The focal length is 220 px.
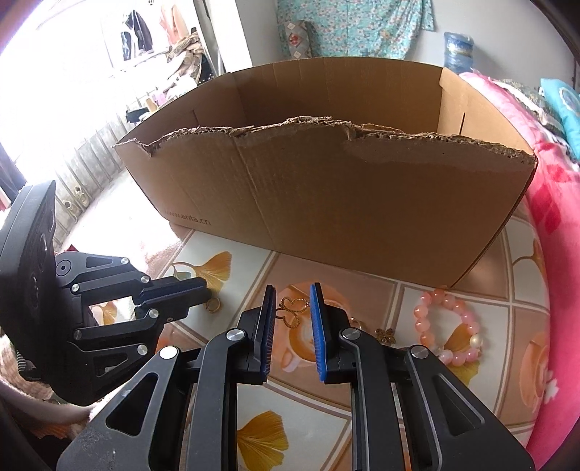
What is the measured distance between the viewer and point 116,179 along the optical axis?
160.4 centimetres

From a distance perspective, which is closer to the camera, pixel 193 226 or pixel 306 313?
pixel 306 313

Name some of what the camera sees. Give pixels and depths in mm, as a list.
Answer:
- patterned tabletop [326, 417]: 99 mm
- gold butterfly pendant [292, 307]: 149 mm

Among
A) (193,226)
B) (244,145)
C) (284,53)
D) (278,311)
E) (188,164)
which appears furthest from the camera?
(284,53)

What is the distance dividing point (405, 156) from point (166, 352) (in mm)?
114

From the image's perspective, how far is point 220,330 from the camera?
145 mm

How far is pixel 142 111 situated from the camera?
125.8cm

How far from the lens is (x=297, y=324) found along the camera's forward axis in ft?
0.460

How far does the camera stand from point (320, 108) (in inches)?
10.62

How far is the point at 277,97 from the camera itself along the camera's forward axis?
10.90 inches

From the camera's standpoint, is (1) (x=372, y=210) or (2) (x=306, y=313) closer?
(1) (x=372, y=210)

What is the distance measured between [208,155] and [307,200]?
61 millimetres

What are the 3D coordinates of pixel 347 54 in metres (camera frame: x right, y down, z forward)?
(0.434, -1.580, 1.394)

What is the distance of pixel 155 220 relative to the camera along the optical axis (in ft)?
0.795

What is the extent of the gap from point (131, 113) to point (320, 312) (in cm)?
212.3

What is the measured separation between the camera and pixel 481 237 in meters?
0.084

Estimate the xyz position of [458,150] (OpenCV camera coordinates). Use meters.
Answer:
(0.058, -0.032, 0.060)

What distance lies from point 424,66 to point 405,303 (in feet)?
0.830
